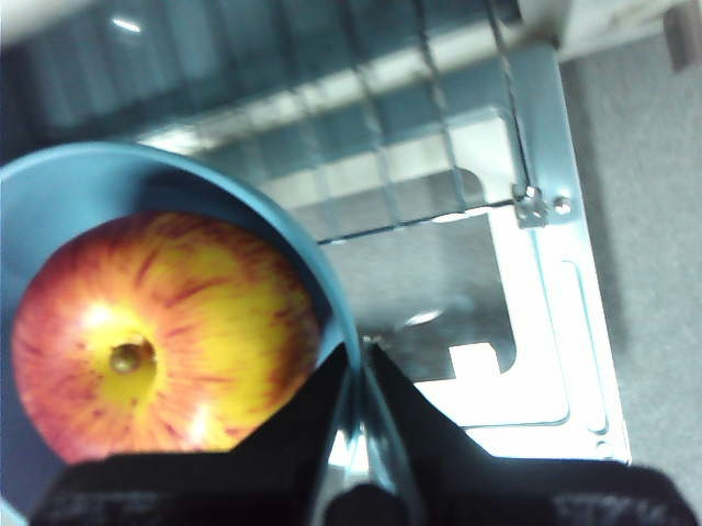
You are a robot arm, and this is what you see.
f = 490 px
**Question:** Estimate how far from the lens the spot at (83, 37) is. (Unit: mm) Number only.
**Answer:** 261

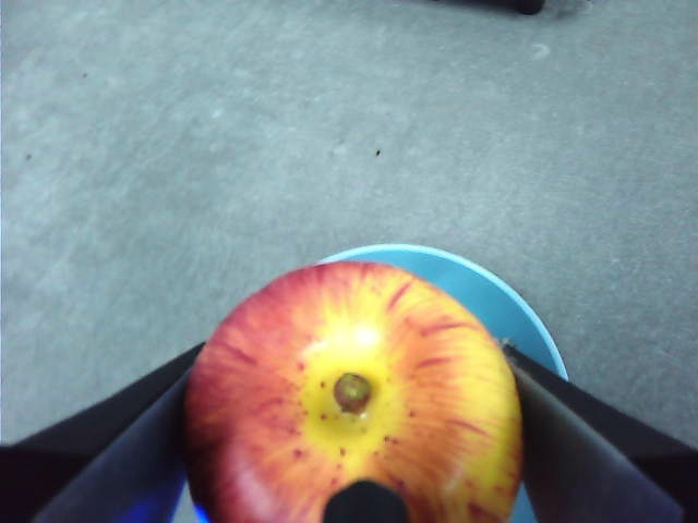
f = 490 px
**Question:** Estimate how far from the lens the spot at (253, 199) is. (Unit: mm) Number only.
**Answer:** 282

